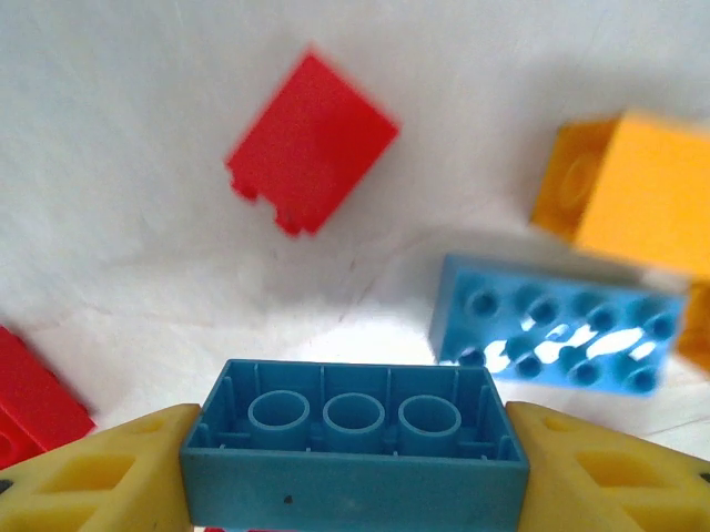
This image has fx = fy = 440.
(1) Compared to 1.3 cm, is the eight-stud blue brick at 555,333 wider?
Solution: yep
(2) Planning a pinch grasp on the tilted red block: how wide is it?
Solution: 3.1 cm
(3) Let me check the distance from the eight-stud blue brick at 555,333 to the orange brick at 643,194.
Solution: 4.2 cm
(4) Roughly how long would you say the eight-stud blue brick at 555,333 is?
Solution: 6.5 cm
